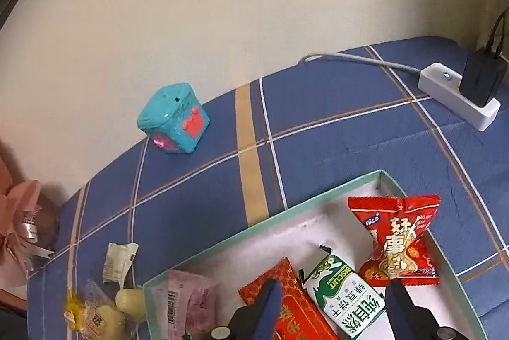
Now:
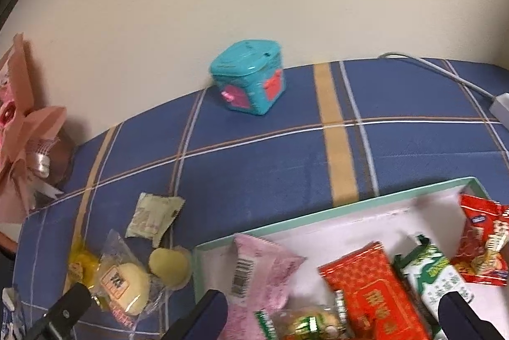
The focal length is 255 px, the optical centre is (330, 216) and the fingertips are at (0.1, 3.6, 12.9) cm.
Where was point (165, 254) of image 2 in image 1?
[125, 293]
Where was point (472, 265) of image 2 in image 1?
[381, 269]
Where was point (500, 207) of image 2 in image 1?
[401, 202]
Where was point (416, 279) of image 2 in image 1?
[315, 293]
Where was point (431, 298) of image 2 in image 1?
[334, 311]
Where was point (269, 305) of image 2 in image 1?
[194, 328]
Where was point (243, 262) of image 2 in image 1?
[171, 294]
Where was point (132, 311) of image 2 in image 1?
out of view
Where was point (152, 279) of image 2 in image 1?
[124, 315]
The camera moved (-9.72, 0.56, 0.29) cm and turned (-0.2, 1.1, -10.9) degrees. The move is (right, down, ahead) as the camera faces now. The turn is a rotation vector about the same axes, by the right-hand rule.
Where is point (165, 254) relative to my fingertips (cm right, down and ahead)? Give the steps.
Match in image 1: (125, 293)
Lens distortion: too large to triangulate
Depth ≈ 21.0 cm
Right of the camera ≈ -16.2 cm
Down from the camera ≈ 3.7 cm
From the fingertips = (right, down, depth) − fingertips = (-16.2, 3.7, 21.0) − (0.1, 3.6, 12.9) = (-16.3, 0.1, 8.1) cm
If I closed now, would that point be between the fingertips? no
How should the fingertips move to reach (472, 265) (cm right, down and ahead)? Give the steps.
Match in image 1: (381, 269)
Lens distortion: too large to triangulate
Depth ≈ 19.7 cm
Right of the camera ≈ 12.6 cm
Down from the camera ≈ 4.3 cm
From the fingertips = (right, down, depth) − fingertips = (12.6, 4.3, 19.7) − (0.1, 3.6, 12.9) = (12.5, 0.7, 6.8) cm
If I closed now, would that point be between the fingertips? no
